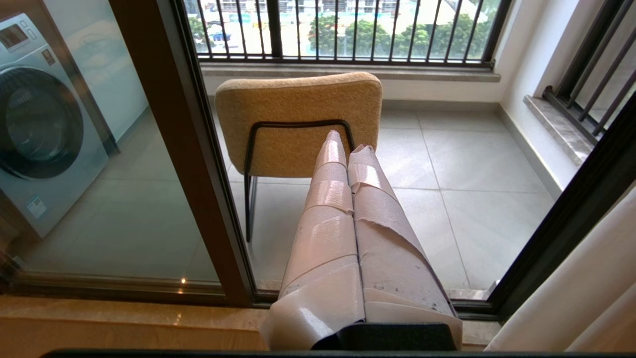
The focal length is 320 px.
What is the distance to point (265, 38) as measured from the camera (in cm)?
227.6

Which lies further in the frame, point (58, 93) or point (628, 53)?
point (628, 53)

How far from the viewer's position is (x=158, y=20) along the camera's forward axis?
56.2 cm

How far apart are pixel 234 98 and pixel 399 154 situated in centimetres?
125.8

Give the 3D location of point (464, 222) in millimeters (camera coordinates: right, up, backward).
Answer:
(754, -188, -1654)

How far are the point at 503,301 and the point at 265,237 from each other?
1078 mm

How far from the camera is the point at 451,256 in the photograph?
151.9cm

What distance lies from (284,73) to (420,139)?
103.7 centimetres

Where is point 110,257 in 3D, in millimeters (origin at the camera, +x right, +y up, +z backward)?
(-767, -264, -1180)

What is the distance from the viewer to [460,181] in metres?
1.863

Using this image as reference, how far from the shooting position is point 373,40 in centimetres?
221.9

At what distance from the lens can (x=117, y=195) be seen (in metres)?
0.920

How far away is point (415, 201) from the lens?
176.9 centimetres

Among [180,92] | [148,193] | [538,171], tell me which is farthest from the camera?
[538,171]

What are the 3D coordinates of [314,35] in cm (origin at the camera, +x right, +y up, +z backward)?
(-2.7, 104.7, -223.7)

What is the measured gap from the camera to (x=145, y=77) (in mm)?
637

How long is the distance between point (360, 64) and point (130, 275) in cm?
192.2

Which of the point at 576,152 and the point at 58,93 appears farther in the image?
the point at 576,152

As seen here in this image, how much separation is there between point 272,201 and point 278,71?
0.987m

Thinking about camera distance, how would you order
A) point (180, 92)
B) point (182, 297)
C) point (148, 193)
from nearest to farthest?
point (180, 92) < point (148, 193) < point (182, 297)

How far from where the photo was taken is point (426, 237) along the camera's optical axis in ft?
5.256

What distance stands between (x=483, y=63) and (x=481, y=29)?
0.229m

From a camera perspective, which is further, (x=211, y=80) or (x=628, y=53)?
(x=211, y=80)
